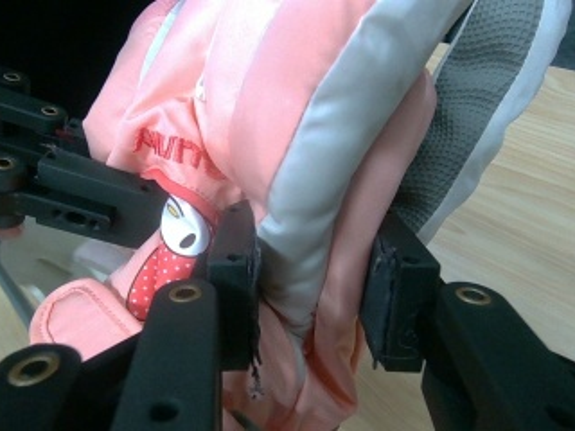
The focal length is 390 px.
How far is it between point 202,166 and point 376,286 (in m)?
0.048

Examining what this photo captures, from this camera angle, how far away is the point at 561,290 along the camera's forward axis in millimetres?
263

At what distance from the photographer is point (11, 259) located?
31.2cm

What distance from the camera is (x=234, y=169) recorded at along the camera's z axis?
0.088m

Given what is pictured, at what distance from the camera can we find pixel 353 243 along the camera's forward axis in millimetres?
87

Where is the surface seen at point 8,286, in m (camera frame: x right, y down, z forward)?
(-0.202, 0.051, 0.269)

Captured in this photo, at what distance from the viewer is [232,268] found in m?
0.070

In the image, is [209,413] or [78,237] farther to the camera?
[78,237]

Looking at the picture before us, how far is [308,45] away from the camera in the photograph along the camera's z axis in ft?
0.234

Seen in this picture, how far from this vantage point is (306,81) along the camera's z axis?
0.072 meters

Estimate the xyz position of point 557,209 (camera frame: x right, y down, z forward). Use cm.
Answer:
(19.6, -0.5, 29.2)

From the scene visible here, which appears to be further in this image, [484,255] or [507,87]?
[484,255]

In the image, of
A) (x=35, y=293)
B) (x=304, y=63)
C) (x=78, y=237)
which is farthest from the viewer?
(x=78, y=237)

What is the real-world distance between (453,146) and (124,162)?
0.285 ft

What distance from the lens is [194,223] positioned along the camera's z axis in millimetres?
86

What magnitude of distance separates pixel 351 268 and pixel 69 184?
0.269 ft

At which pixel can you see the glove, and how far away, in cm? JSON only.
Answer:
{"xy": [283, 108], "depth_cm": 7.5}
